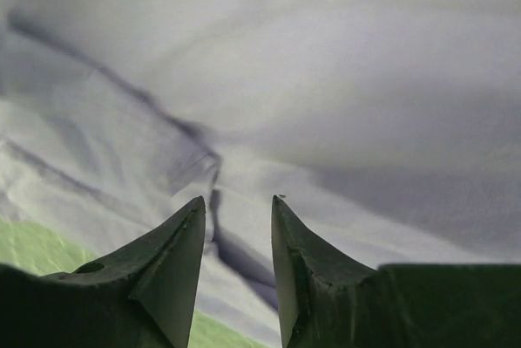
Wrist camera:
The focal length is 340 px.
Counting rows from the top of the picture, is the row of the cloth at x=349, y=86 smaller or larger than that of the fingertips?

smaller

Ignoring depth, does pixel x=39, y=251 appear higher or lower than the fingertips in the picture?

lower

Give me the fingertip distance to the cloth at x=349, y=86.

69 mm

